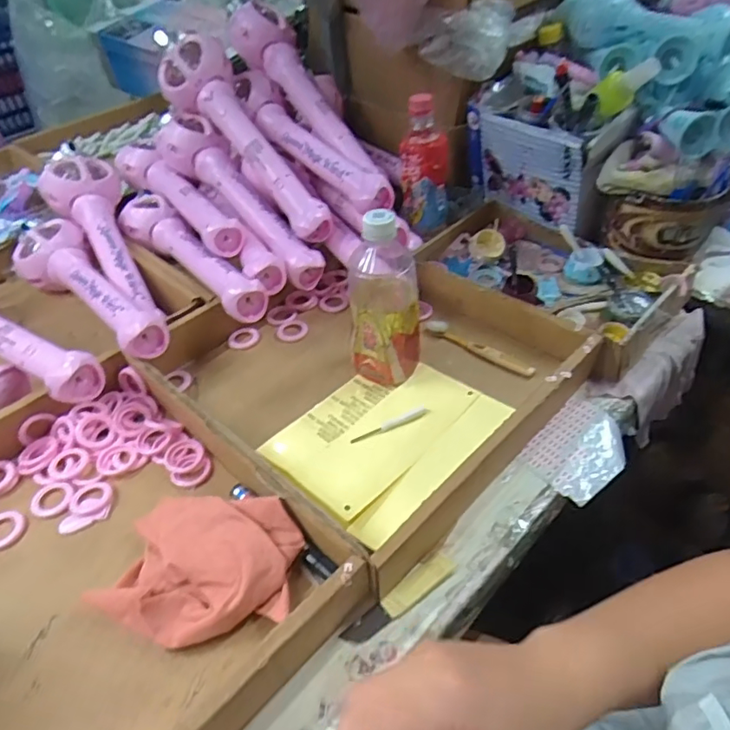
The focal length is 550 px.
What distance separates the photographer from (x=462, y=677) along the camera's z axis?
0.839ft

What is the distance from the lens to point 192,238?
70.3 cm

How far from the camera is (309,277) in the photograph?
66.9 centimetres

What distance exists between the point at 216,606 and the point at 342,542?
0.354ft

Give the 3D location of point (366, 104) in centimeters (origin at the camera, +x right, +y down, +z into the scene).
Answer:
(0.2, -39.4, 83.7)

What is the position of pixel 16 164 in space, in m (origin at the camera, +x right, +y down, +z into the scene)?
(-0.622, -0.358, 0.986)

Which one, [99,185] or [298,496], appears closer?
[298,496]

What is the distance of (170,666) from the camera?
400 mm

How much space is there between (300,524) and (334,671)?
0.107 m

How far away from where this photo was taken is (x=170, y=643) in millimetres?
402

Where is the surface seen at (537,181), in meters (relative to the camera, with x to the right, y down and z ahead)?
(0.224, -0.238, 0.717)

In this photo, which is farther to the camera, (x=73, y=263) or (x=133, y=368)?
(x=73, y=263)

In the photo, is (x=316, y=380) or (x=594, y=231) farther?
(x=594, y=231)

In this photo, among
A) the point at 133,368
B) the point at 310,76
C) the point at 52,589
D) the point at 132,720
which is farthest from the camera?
the point at 310,76

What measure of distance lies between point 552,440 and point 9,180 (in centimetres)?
98.1

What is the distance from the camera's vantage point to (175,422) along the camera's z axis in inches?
22.62

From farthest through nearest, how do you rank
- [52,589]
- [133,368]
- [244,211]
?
[244,211] > [133,368] > [52,589]

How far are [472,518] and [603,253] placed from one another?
16.23 inches

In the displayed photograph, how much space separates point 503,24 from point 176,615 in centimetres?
73.4

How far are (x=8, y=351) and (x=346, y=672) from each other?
45.6 centimetres

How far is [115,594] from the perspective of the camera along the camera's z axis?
42.9cm

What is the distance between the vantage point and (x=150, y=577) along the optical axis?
0.430 meters

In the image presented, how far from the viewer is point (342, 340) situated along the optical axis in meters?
0.661
